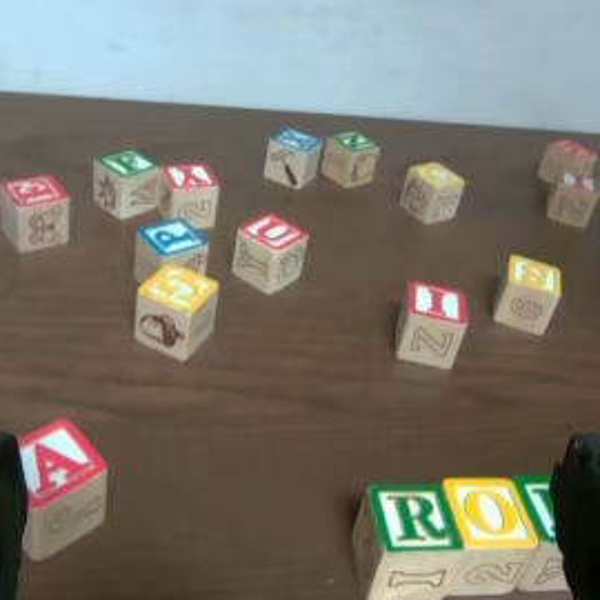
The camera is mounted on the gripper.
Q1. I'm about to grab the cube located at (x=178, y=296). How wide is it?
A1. Roughly 0.040 m

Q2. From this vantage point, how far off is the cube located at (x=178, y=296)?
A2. Roughly 0.344 m

